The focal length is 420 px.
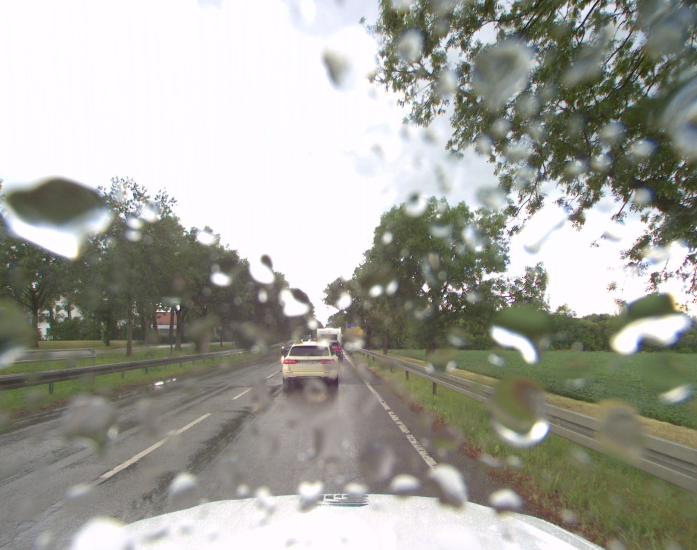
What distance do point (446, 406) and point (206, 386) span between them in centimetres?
844

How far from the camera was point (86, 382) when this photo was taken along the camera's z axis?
13.6 m

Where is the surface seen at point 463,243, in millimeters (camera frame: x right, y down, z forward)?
(6123, -1563, 23499)

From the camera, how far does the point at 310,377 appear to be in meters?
12.5

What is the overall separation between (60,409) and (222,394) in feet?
12.4

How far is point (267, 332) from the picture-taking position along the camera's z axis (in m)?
60.7

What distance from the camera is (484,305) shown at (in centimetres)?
1941

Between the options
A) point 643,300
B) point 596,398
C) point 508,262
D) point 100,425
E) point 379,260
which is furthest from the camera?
point 508,262

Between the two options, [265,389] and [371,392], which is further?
[265,389]

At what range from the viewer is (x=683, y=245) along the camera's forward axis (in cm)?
544

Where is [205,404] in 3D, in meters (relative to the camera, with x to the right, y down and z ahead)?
(-3.36, 2.97, 9.22)

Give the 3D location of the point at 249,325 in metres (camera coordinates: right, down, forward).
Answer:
(-12.69, 6.33, 51.53)

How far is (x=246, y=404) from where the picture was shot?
9.48 meters

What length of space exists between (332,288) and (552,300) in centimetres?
3965

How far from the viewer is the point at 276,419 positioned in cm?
753

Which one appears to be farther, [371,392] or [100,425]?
[371,392]

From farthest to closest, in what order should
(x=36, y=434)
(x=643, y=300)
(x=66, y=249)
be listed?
(x=66, y=249) > (x=643, y=300) > (x=36, y=434)

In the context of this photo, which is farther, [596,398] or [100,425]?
[596,398]

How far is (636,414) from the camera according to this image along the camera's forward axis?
49.4 ft

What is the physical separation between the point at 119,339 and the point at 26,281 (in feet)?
149

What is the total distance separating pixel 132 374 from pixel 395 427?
1285cm

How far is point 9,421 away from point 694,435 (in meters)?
16.5

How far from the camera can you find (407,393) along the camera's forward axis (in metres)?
10.7
